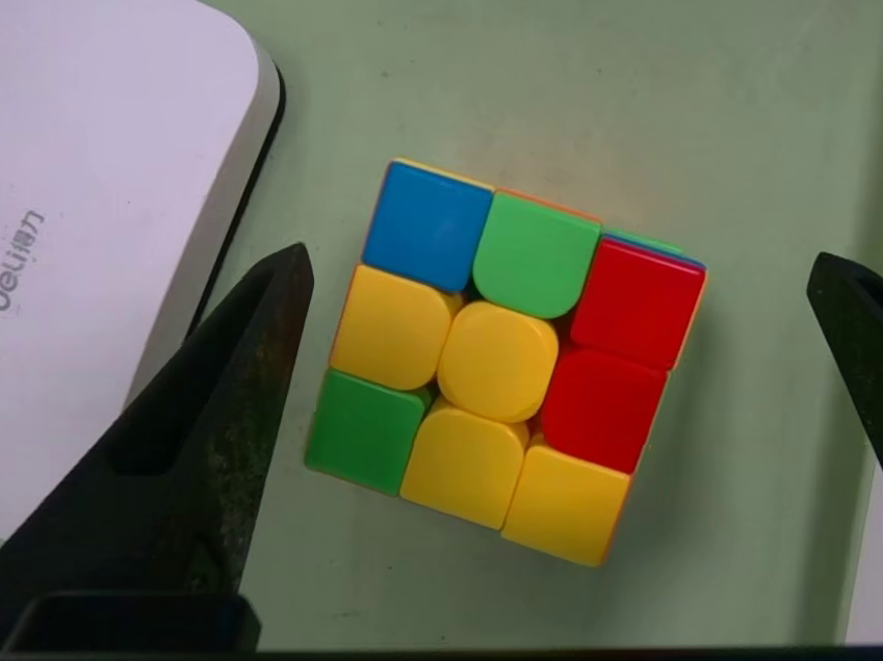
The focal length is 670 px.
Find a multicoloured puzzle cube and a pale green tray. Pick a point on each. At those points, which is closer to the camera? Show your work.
Multicoloured puzzle cube: at (518, 316), depth: about 11.0 cm
Pale green tray: at (661, 67), depth: about 15.9 cm
Depths: 11.0 < 15.9
Closer to the camera: multicoloured puzzle cube
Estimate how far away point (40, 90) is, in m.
0.14
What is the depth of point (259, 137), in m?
0.15
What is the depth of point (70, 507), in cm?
6.8
